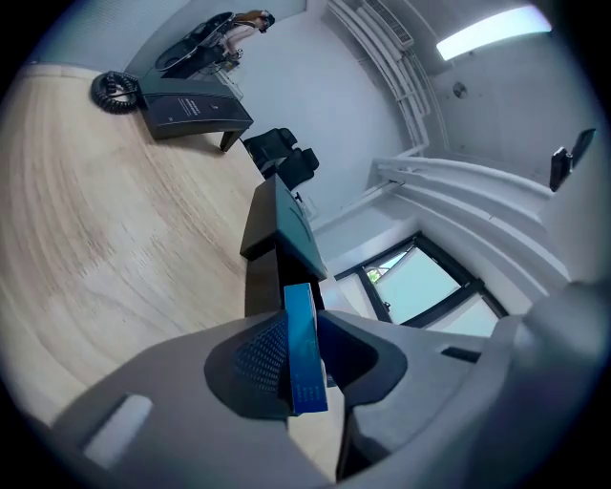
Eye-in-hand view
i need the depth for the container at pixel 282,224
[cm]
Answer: 19
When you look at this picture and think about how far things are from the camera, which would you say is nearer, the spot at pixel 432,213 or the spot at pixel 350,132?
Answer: spot at pixel 432,213
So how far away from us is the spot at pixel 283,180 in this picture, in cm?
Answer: 207
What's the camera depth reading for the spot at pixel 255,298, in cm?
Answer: 15
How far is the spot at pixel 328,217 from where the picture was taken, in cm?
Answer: 215
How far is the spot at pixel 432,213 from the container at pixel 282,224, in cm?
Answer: 184
